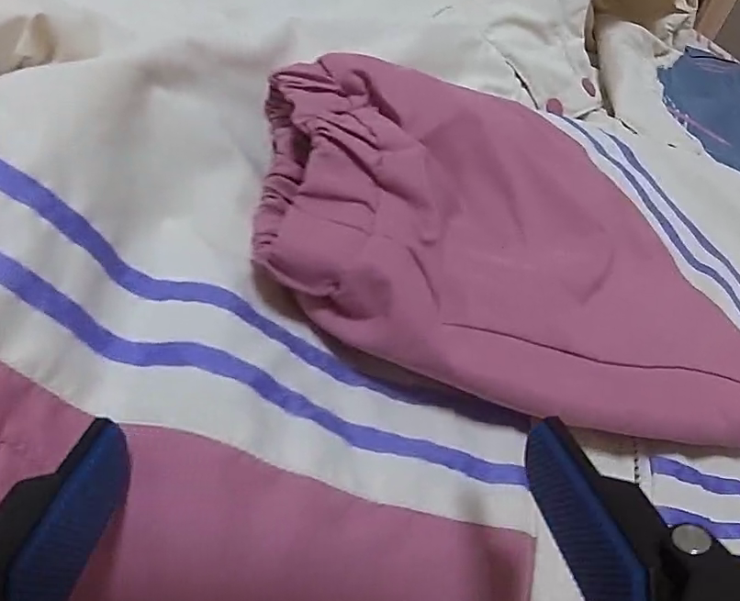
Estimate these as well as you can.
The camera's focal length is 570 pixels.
**Is the separation between point (469,15) and the camera under 60 cm?
[1] Yes
[2] No**
[1] Yes

**distance camera point (450,449)
[1] 15.6 cm
[2] 30.6 cm
[3] 60.3 cm**
[1] 15.6 cm

**How far away does point (418,17) sit from the point where this was shot?
[1] 3.4 cm
[2] 14.7 cm
[3] 30.7 cm
[4] 7.0 cm**
[3] 30.7 cm

**What's the camera depth reading for point (342,401)?
[1] 9.4 cm
[2] 15.0 cm**
[2] 15.0 cm

**How much farther from the camera is point (437,240) than point (496,493)?**
2.5 cm

**depth from camera for point (103,463)
[1] 6.2 cm
[2] 9.8 cm
[3] 3.9 cm
[4] 15.6 cm**
[2] 9.8 cm

